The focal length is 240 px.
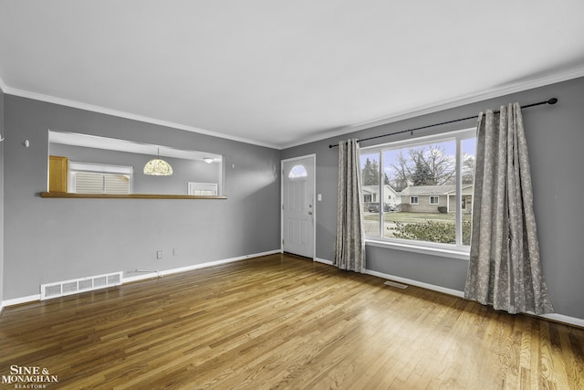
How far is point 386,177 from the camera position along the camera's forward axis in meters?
3.98

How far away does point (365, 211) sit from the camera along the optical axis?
4.21 m

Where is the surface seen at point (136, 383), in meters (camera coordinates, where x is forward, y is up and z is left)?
(1.63, -1.27, 1.05)

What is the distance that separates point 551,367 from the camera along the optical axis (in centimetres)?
180

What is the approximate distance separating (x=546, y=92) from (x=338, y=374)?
3419 millimetres

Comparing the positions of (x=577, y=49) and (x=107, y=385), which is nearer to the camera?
(x=107, y=385)

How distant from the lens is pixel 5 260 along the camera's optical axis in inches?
110

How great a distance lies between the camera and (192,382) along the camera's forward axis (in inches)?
65.2

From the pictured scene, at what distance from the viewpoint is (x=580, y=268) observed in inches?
93.1

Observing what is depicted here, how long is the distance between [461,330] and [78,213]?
4.69m

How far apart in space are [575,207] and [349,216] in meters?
2.56

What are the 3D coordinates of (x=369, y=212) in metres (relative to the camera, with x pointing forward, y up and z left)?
(4.17, -0.30, -1.32)

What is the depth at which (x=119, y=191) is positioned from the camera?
19.1 ft

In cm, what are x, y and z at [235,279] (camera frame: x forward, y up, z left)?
(378, -131, 87)

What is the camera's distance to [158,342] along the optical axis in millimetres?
2105

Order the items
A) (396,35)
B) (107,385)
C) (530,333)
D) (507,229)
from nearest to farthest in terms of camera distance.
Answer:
(107,385) → (396,35) → (530,333) → (507,229)

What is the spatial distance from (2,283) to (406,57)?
4907 mm

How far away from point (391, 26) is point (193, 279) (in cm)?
396

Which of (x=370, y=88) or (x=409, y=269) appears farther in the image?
(x=409, y=269)

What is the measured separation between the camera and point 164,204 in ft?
13.2

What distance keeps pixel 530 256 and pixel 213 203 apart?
4.49m

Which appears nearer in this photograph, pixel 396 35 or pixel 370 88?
pixel 396 35

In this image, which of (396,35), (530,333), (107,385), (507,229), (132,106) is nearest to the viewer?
(107,385)
